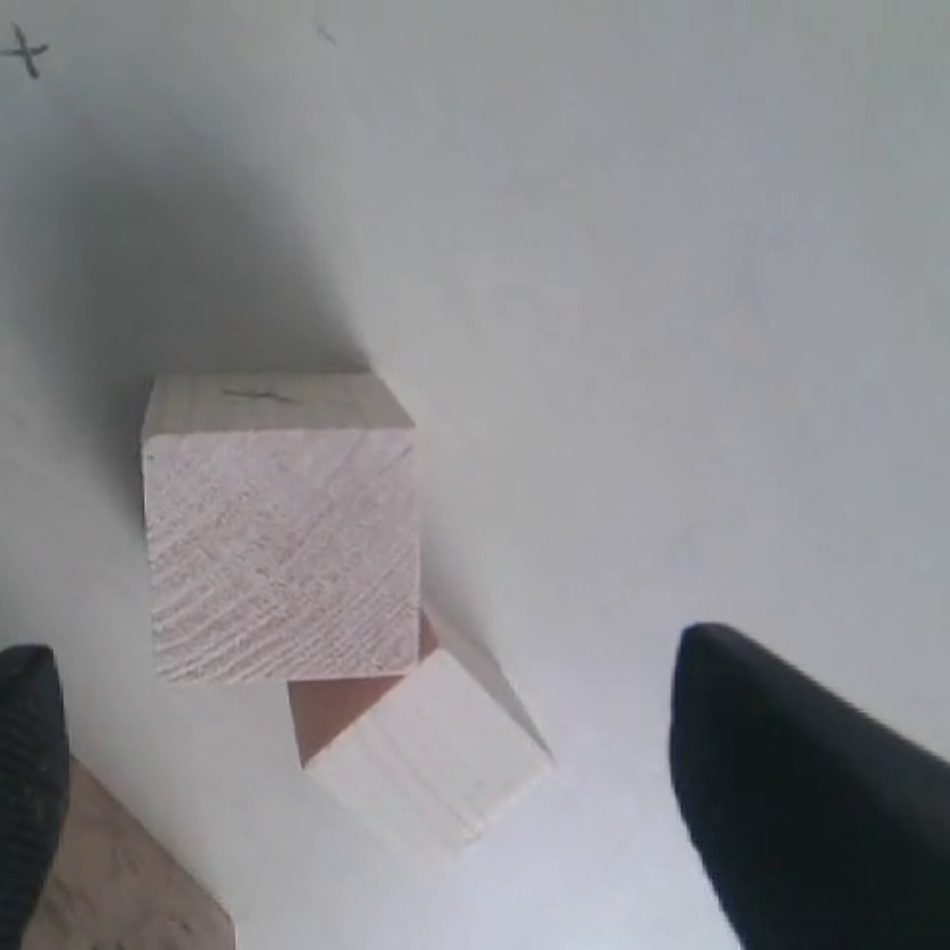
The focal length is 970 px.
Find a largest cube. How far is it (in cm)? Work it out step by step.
Pixel: (282, 495)
Edge pixels: (148, 530), (419, 525)
Apparent size = sqrt((419 - 148)**2 + (530 - 525)**2) = 271 px
Physical size ~ 4.8 cm
Depth = focal length * physical size / apparent size = 970 * 4.8 / 271 = 17.2 cm
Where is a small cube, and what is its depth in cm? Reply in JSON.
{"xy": [426, 751], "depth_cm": 20.3}
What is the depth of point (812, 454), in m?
0.245
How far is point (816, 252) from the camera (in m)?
0.233
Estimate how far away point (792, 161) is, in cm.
22.7
